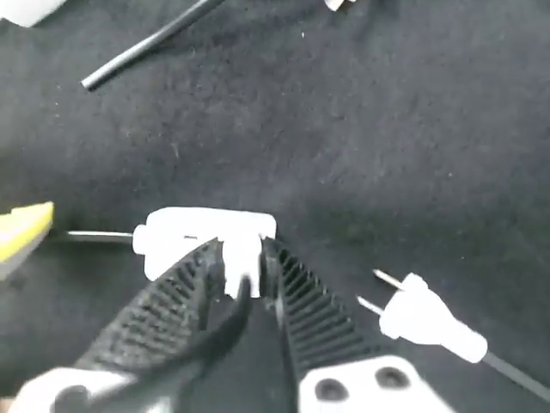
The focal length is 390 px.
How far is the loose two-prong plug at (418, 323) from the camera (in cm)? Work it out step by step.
Real size ≈ 2.1 cm
Opposite edges: (405, 338), (441, 300)
Size in the image = √((441 − 405)² + (338 − 300)²) = 52 px
Distance from the camera = focal length × real size / size in the image = 390 × 2.1 / 52 = 15.8 cm
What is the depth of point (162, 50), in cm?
15.8
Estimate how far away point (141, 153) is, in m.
0.166
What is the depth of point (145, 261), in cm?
17.0
